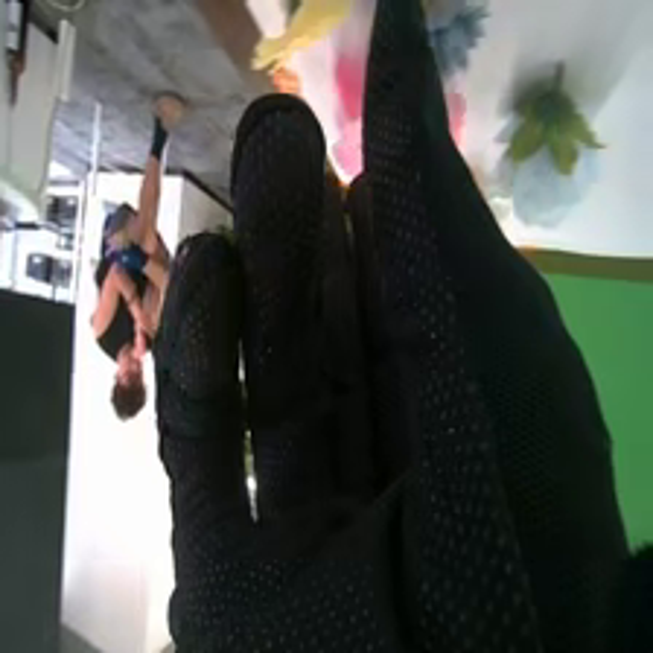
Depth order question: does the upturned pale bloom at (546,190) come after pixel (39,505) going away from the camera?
No.
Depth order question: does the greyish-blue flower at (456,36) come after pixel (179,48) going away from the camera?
No.
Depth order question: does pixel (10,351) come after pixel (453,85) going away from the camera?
Yes.
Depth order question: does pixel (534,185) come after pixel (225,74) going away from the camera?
No.
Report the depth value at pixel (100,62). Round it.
1.83 m.
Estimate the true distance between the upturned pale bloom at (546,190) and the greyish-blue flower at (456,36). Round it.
0.06 m.
